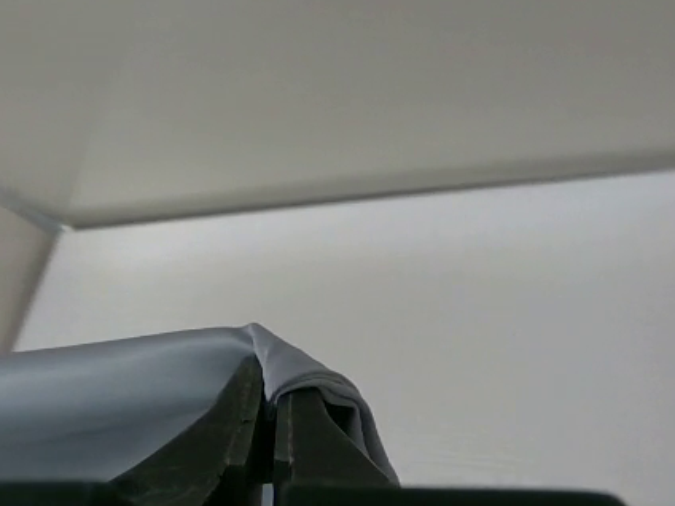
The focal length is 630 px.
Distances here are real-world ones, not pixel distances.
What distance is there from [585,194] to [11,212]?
2.499 feet

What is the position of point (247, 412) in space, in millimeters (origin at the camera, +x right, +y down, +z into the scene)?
(-15, 27, 104)

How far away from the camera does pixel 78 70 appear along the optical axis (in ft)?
1.878

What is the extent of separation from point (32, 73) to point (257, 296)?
31.5 centimetres

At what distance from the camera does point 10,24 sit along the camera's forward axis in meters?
0.529

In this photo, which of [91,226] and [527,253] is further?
[91,226]

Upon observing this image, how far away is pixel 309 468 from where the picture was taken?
81mm

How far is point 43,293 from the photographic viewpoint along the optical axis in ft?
2.892

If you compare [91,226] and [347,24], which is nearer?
[347,24]

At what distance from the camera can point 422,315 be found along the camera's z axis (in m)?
0.581

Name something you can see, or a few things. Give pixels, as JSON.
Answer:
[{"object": "cloth", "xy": [18, 411]}]

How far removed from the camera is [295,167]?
663mm

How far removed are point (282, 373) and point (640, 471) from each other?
0.409 metres

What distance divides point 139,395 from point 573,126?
17.76 inches

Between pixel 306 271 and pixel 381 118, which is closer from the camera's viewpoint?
pixel 381 118

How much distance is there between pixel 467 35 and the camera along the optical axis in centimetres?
45.7

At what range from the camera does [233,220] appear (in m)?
0.767

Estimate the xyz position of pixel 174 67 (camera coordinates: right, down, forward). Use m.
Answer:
(-0.142, -0.161, 0.546)
